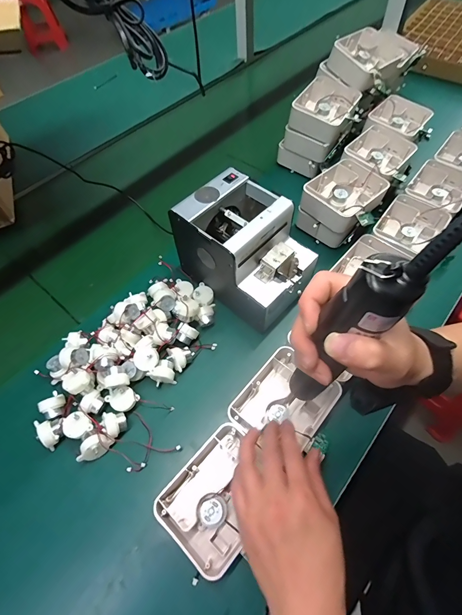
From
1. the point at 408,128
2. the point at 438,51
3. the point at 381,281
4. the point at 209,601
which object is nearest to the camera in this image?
the point at 381,281

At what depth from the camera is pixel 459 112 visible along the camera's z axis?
0.870 m

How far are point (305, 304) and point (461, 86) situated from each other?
3.313 ft

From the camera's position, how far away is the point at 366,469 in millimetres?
436

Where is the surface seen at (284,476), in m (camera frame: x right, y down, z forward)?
(0.050, 0.158, 0.295)

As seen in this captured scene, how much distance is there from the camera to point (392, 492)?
1.375 feet

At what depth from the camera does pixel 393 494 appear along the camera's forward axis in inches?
16.45

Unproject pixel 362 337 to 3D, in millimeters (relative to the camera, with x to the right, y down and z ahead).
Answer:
(85, 19, 206)

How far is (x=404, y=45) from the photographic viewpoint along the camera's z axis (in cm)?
68.3

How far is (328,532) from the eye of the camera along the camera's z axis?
27.0 cm

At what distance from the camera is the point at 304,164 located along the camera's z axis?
2.149 ft

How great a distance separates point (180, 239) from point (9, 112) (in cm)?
78.1

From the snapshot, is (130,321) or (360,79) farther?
(360,79)

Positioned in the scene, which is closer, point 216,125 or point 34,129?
point 34,129

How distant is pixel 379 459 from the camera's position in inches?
17.20

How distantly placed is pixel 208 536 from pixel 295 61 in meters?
1.252

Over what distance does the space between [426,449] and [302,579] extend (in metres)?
0.331

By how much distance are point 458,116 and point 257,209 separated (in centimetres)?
78.3

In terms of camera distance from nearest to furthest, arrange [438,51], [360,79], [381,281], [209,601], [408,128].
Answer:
[381,281], [209,601], [360,79], [408,128], [438,51]

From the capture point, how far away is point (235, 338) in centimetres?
48.9

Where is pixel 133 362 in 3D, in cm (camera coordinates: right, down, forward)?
(-13.5, 7.6, 43.8)

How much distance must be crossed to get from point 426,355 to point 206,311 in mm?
298

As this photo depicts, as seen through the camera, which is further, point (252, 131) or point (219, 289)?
point (252, 131)
